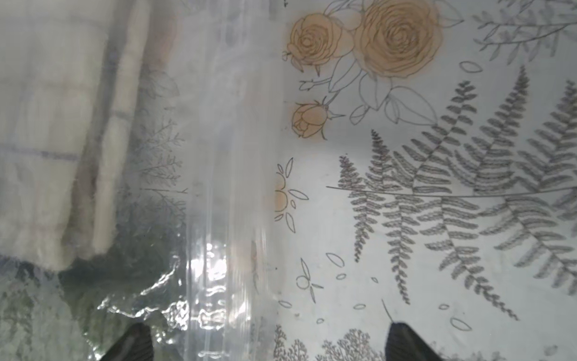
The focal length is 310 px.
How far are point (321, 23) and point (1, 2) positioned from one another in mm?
176

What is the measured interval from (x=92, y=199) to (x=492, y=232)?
187 millimetres

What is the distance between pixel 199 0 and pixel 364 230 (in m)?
0.154

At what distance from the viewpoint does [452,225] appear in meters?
0.149

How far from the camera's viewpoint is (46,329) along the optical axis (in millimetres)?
146

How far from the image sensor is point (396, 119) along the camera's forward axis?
0.154 metres

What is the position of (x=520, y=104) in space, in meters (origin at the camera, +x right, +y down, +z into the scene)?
(0.101, -0.031, 0.142)

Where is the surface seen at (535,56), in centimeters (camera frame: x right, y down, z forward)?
(10.7, -5.1, 14.0)

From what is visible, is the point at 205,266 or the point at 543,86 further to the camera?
the point at 205,266

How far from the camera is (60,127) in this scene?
0.144 meters

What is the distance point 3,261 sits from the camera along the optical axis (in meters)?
0.157

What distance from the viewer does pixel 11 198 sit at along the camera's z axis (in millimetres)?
151

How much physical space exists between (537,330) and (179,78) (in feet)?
0.691

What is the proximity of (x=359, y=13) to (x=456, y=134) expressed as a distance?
73 mm

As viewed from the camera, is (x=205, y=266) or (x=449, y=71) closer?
(x=449, y=71)

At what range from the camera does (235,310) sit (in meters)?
0.176

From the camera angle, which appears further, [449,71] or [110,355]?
[449,71]

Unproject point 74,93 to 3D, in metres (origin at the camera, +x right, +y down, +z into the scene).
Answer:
(-0.105, -0.040, 0.144)

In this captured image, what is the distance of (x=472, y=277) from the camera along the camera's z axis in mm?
148

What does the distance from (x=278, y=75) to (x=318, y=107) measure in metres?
0.028

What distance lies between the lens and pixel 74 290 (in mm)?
146
